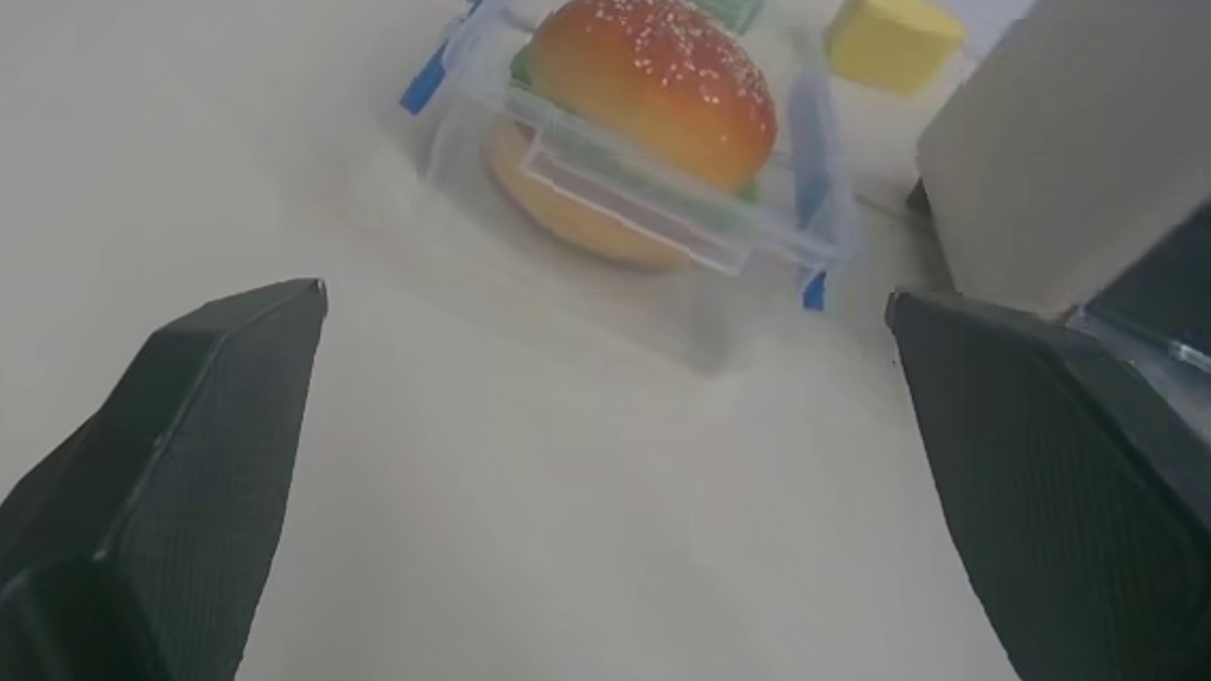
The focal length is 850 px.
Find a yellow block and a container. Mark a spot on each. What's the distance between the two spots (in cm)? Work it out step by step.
Yellow block: pixel (893, 35), depth ≈ 49.3 cm
Container: pixel (639, 154), depth ≈ 26.3 cm
Offset across the image ≈ 20.0 cm
Depth offset = 49.3 − 26.3 = 23.0 cm
Total distance = √(offset across the image² + depth offset²) = √(20.0² + 23.0²) = 30.5 cm
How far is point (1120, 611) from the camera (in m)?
0.06
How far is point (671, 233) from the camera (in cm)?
27.4
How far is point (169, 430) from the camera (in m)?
0.06
